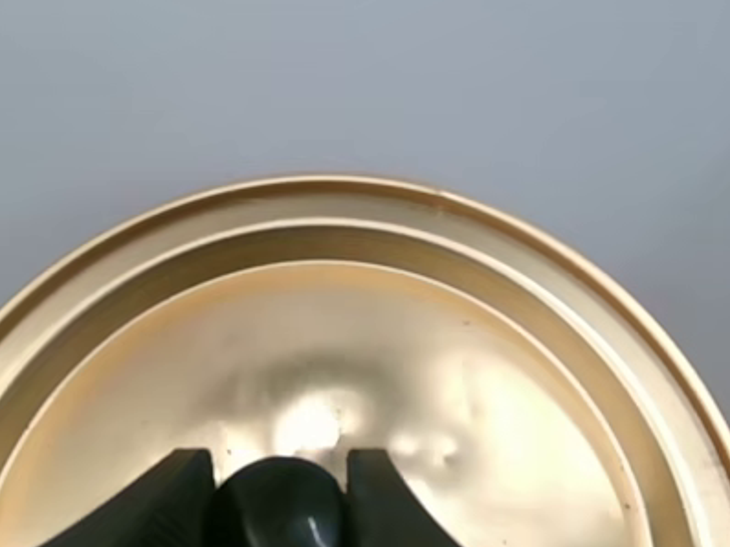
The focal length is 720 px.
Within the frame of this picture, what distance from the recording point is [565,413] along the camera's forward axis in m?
0.148

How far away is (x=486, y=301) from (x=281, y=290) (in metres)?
0.046

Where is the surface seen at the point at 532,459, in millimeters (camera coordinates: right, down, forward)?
(34, 38, 145)

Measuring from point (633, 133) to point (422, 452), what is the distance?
20.0cm

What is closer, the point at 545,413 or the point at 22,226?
the point at 545,413

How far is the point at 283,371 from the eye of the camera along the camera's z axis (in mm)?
153

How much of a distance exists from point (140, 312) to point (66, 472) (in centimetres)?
3.7

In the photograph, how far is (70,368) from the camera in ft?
0.504

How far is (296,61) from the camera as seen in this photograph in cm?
23.3

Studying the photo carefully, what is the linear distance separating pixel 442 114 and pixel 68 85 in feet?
0.409

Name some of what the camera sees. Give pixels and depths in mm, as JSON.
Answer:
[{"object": "lid", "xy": [364, 322], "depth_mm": 157}]

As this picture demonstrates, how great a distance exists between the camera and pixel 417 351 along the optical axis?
0.505 feet

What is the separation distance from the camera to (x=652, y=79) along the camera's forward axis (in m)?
0.287

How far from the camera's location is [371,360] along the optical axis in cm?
15.4

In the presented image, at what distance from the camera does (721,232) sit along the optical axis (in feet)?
1.119

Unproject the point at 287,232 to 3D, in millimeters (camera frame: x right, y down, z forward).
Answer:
(-17, -9, 158)

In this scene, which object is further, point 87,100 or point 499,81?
point 499,81

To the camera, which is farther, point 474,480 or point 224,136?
point 224,136
